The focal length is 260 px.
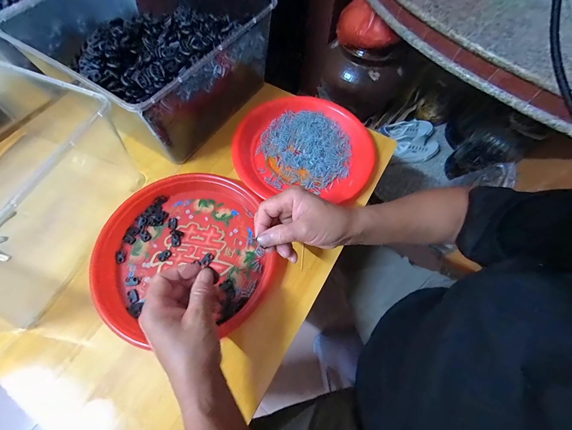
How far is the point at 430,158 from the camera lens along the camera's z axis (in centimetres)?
96.4

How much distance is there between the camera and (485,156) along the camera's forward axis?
82.3 cm

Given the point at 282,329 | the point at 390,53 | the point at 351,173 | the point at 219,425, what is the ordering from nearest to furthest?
1. the point at 219,425
2. the point at 282,329
3. the point at 351,173
4. the point at 390,53

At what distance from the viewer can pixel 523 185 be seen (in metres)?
0.77

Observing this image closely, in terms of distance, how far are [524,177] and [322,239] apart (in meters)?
0.82

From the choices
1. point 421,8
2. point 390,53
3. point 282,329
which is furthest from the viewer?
point 390,53

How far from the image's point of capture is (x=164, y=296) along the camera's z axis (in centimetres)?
24.9

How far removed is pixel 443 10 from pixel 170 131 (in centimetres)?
55.2

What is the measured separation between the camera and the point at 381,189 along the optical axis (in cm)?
103.7

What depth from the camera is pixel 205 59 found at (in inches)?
15.84

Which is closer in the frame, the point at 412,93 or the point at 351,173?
the point at 351,173

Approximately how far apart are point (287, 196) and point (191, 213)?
0.18m

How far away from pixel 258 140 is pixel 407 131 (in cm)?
72.3

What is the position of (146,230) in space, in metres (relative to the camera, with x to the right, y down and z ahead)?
(-0.205, 0.022, 0.381)

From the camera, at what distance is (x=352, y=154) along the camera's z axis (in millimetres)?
452

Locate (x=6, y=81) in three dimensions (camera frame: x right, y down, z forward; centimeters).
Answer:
(-45.7, -21.9, 42.4)

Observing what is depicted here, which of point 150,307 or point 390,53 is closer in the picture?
point 150,307

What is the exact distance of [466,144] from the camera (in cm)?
90.8

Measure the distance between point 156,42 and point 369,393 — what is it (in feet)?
2.10

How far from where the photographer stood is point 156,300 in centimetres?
24.3

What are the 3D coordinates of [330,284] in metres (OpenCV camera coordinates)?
(0.111, 0.171, 0.640)

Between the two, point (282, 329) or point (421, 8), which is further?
point (421, 8)

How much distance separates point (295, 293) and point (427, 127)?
928 millimetres
